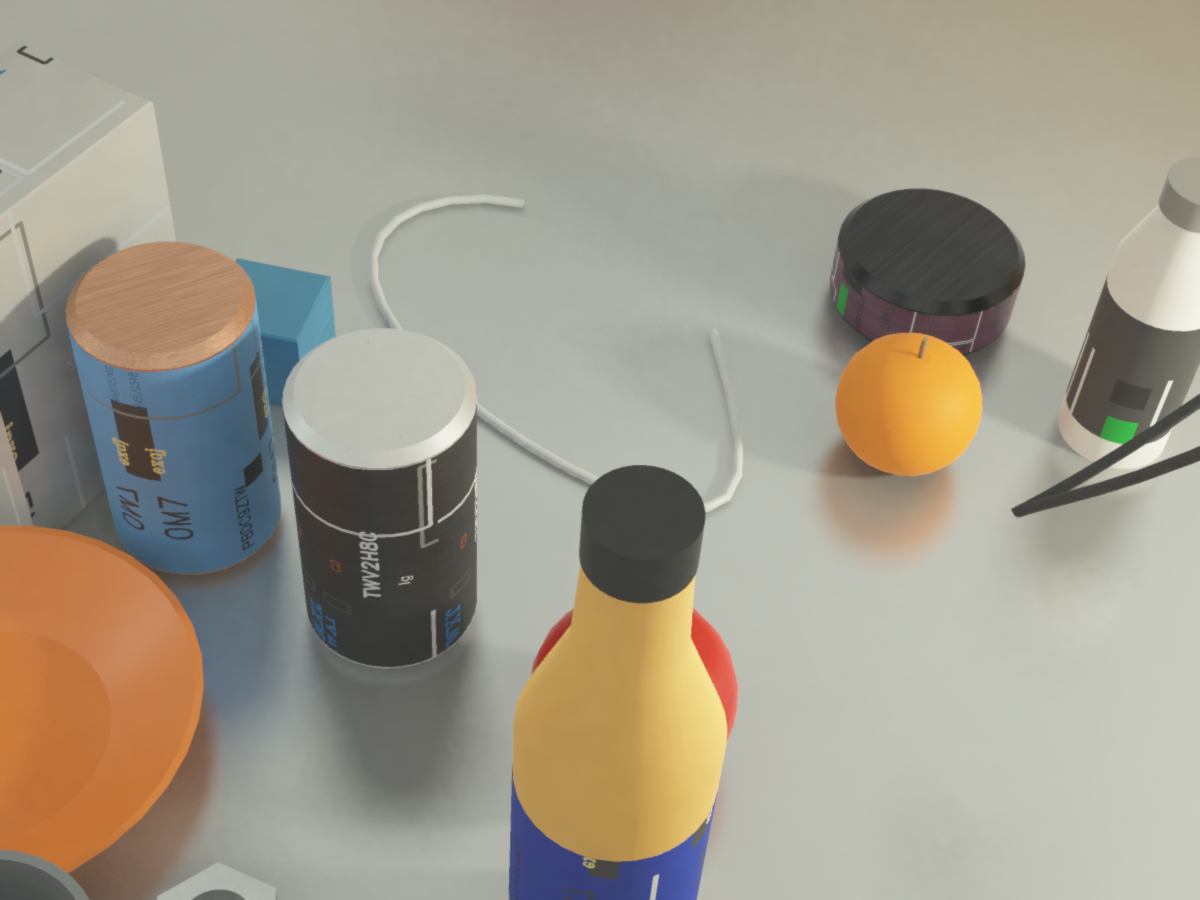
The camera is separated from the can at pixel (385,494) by 59.2 centimetres.
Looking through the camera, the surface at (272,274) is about 75.3 centimetres away.
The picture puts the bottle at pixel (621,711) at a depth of 46.0 centimetres.
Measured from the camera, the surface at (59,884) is 49.1 centimetres away.
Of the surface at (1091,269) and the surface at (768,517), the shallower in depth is the surface at (768,517).
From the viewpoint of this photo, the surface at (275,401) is 75.7 centimetres away.
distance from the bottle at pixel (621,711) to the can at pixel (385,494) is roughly 16.2 centimetres
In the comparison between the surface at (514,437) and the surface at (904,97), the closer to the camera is the surface at (514,437).
